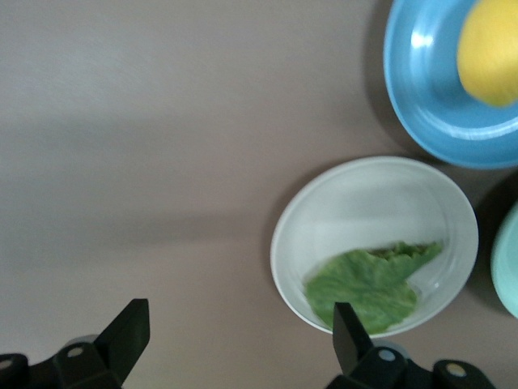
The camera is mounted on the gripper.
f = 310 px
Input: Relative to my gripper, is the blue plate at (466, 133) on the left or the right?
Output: Right
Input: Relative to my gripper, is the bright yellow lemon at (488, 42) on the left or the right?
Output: Right
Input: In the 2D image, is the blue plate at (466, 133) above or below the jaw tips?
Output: Above
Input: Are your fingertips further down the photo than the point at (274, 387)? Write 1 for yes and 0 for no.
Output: 0
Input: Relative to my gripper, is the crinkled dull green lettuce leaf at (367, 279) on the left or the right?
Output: Right
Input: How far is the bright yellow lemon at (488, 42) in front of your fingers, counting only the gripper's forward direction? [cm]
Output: Approx. 6.3 centimetres
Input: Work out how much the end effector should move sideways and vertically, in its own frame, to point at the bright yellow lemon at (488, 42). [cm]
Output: 16.5 centimetres right / 16.3 centimetres up
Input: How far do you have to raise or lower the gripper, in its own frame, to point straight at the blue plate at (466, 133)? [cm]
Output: 11.0 centimetres up
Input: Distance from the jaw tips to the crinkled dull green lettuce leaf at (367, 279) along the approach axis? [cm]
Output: Approx. 15.6 centimetres
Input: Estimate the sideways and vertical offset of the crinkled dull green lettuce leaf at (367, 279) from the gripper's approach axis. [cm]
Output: 12.0 centimetres right / 3.5 centimetres down
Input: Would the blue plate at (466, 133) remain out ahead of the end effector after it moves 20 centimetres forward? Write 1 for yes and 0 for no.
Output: 0
